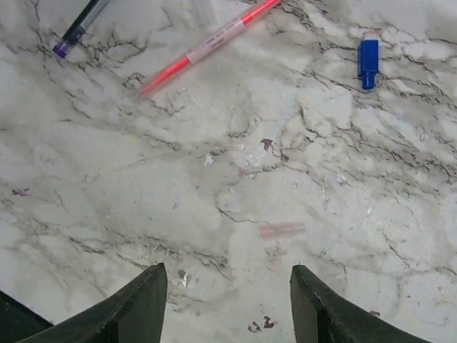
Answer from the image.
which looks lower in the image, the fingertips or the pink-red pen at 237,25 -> In the image, the fingertips appear lower than the pink-red pen at 237,25.
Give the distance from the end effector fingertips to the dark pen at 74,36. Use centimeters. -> roughly 25.4 cm
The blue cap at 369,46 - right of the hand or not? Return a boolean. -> True
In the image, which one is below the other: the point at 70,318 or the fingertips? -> In the image, the point at 70,318 is below the fingertips.
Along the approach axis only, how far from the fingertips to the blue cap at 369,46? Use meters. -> Around 0.195 m forward.
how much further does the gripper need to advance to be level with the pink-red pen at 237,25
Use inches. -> Estimated 8.6 in.
